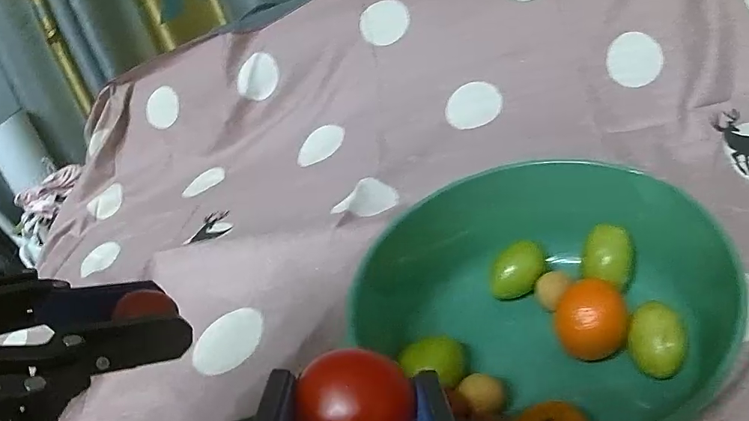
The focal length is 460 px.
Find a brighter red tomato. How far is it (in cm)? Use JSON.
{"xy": [353, 403], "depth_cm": 10.5}
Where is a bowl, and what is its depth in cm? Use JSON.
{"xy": [723, 258], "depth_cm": 17.5}
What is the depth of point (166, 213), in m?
0.618
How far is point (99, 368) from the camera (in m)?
0.136
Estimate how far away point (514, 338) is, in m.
0.276
